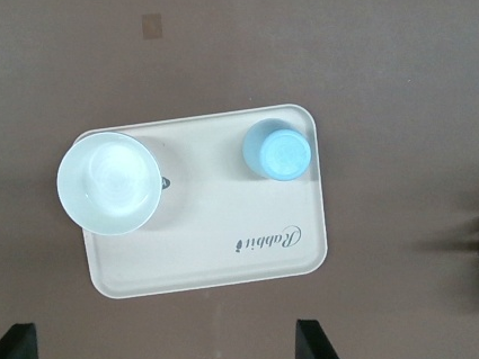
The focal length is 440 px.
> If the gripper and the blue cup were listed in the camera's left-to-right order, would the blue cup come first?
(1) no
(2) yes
1
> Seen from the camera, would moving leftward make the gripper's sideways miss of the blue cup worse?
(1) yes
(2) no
1
